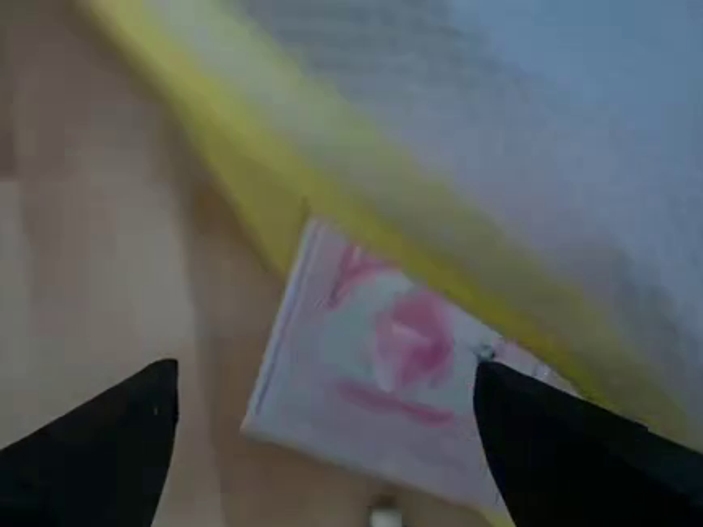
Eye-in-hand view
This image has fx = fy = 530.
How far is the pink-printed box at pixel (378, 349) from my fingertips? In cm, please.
Approx. 3.4 cm.
